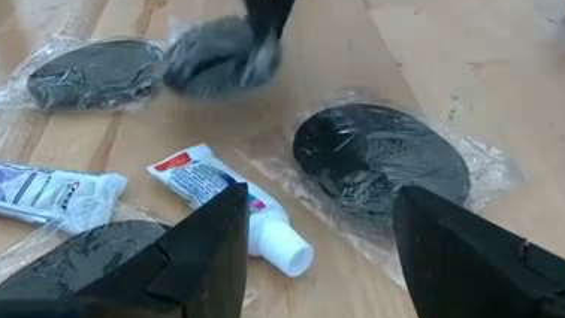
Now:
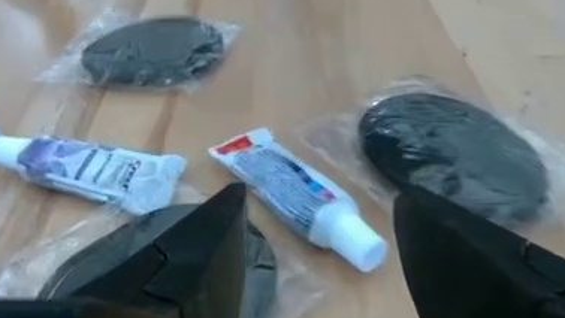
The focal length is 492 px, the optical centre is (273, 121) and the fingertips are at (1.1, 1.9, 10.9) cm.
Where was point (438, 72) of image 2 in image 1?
[374, 82]
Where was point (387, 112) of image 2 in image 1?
[322, 123]
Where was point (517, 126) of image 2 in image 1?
[444, 130]
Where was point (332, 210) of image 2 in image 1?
[263, 219]
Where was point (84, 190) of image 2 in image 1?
[22, 213]
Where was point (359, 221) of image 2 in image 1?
[288, 229]
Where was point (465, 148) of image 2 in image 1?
[394, 153]
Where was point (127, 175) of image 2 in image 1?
[66, 196]
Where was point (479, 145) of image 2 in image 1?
[407, 150]
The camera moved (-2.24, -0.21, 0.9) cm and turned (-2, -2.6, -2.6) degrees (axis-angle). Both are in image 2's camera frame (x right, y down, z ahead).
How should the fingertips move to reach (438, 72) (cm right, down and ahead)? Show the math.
In image 1: (374, 82)
Lens distortion: small
Without the rotation = (374, 82) rotated by (2, 2.6, 2.6) degrees = (400, 69)
Shift in x = 400 - 438 = -38 px
Pixels from centre = 400 - 273 = 127 px
Depth = (focal length * move right - pixels from centre * move ahead) / shift = (492 * (-2.24) - 127 * 0.9) / (-38) = (-1102.08 - 114.3) / (-38) = -1216.38 / (-38) = 32.0 cm
Right of the camera = (x - centre x) * depth / focal length = (438 - 273) * 32.0 / 492 = 10.7 cm
Down from the camera = (y - centre y) * depth / focal length = (72 - 121) * 32.0 / 492 = -3.2 cm
Offset = (right, down, depth) - fingertips = (10.7, -3.2, 32.0) - (1.1, 1.9, 10.9) = (9.6, -5.1, 21.1) cm
Would the fingertips close on that exact spot? no
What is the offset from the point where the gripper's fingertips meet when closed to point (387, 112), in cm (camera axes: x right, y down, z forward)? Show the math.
In image 1: (322, 123)
Lens distortion: small
Without the rotation = (322, 123) rotated by (2, 2.6, 2.6) degrees = (345, 109)
Shift in x = 345 - 387 = -42 px
Pixels from centre = 345 - 273 = 72 px
Depth = (focal length * move right - pixels from centre * move ahead) / shift = (492 * (-2.24) - 72 * 0.9) / (-42) = (-1102.08 - 64.8) / (-42) = -1166.88 / (-42) = 27.8 cm
Right of the camera = (x - centre x) * depth / focal length = (387 - 273) * 27.8 / 492 = 6.4 cm
Down from the camera = (y - centre y) * depth / focal length = (112 - 121) * 27.8 / 492 = -0.5 cm
Offset = (right, down, depth) - fingertips = (6.4, -0.5, 27.8) - (1.1, 1.9, 10.9) = (5.3, -2.4, 16.9) cm
Would the fingertips close on that exact spot? no
